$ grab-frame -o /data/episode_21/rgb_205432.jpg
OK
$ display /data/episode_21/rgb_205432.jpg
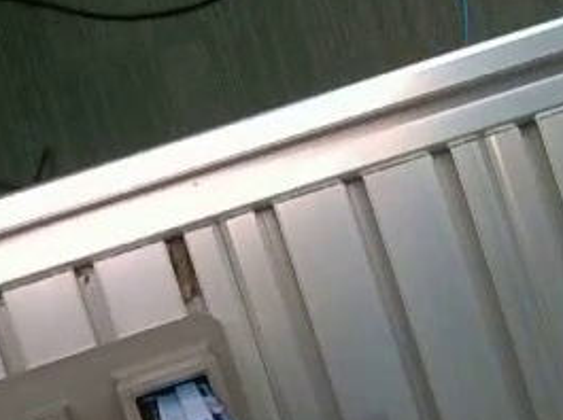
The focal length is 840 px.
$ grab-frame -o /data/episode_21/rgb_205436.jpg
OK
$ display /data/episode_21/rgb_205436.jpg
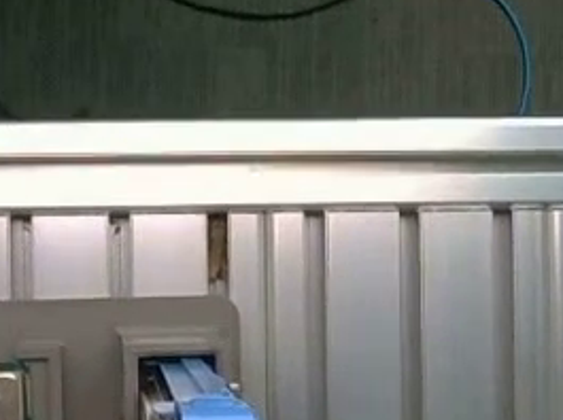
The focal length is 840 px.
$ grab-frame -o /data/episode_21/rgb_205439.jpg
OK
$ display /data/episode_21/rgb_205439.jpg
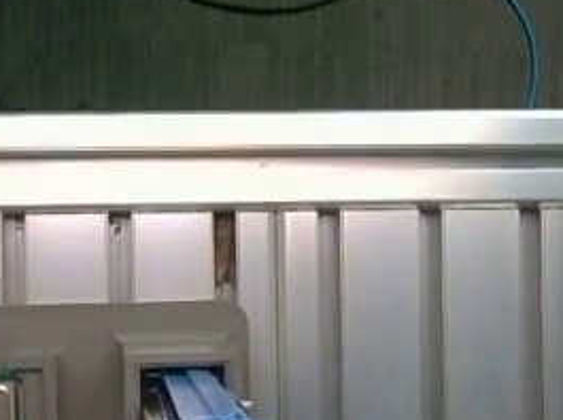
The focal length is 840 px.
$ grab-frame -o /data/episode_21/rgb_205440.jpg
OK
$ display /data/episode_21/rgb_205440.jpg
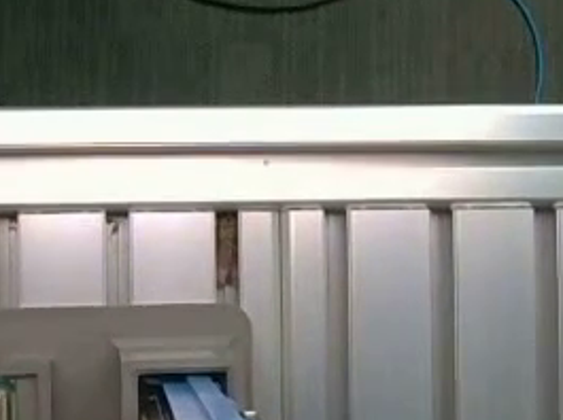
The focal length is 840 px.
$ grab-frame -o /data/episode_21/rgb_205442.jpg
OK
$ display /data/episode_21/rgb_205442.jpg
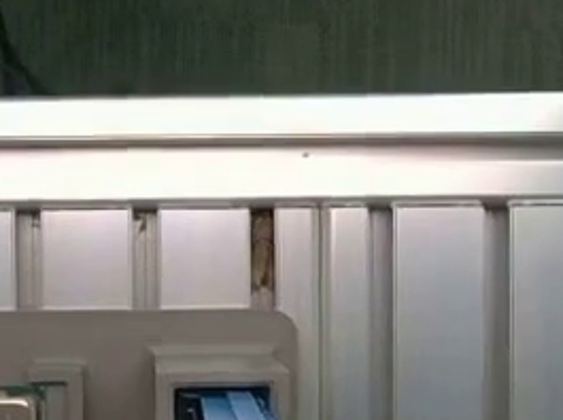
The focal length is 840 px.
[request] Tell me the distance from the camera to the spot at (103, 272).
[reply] Depth: 0.280 m.
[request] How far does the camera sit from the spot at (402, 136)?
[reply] Close to 0.296 m.
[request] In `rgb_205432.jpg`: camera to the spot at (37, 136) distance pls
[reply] 1.138 m from the camera.
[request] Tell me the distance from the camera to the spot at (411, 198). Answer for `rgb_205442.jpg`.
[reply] 0.296 m.
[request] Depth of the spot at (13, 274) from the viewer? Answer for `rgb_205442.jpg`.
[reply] Maybe 0.275 m.
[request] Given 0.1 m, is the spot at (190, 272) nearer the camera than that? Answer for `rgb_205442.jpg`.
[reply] No
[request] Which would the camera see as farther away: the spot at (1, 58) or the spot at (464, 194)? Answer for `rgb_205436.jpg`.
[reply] I'd go with the spot at (1, 58).
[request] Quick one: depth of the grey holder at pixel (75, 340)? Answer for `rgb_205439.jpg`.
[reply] 0.298 m.
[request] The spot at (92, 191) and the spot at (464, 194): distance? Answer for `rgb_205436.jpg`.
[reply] Somewhere around 0.153 m.
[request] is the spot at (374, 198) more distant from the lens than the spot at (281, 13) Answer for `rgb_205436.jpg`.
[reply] No
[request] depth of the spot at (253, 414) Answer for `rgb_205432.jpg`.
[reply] Around 0.348 m.
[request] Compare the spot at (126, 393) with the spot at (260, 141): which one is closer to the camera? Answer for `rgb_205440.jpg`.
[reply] Closer: the spot at (126, 393)
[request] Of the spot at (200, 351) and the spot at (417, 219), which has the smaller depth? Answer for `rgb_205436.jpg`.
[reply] The spot at (200, 351) is in front.
